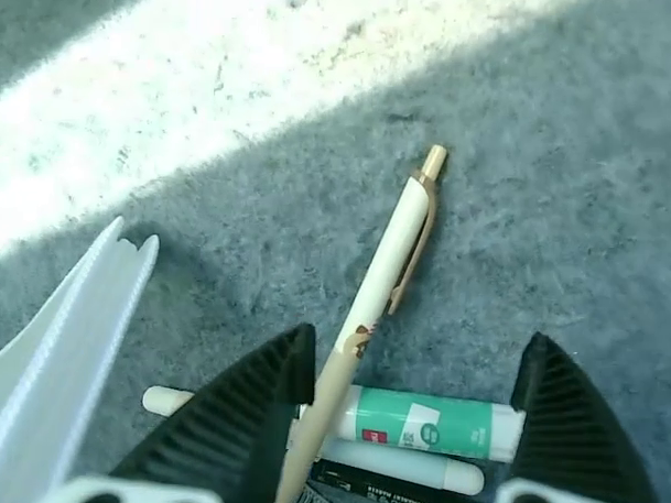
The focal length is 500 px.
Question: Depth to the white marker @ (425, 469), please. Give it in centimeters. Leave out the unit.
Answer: 18.7

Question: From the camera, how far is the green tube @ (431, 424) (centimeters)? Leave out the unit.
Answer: 17.3

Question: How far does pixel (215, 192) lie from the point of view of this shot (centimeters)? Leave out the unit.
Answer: 19.5

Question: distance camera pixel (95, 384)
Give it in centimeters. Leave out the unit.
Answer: 16.2

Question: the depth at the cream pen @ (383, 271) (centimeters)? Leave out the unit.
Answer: 16.9

